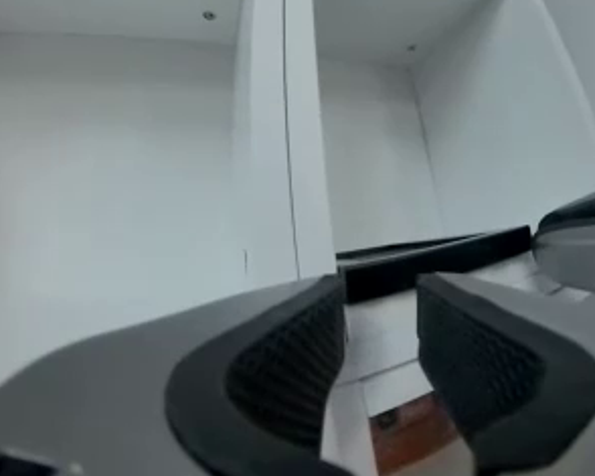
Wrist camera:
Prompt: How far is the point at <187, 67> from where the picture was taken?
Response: Somewhere near 13.7 inches.

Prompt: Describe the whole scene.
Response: The camera looks up into pale, open compartments separated by an upright divider with a dark seam. Two grey and black gripper fingers fill the foreground, with a long black object behind them on the right. A patch of reddish brown shows between the fingers near the bottom.

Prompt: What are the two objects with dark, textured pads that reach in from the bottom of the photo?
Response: The gripper's fingers

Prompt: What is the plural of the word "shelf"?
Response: Shelves

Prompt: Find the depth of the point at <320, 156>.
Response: The camera is 4.9 inches from the point at <320, 156>.

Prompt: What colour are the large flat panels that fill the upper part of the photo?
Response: The large flat panels are white.

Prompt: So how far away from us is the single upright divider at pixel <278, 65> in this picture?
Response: Roughly 4.8 inches from the viewpoint.

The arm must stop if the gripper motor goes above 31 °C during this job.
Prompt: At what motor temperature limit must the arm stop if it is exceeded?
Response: 31 °C

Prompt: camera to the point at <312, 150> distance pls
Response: 4.9 inches from the camera.

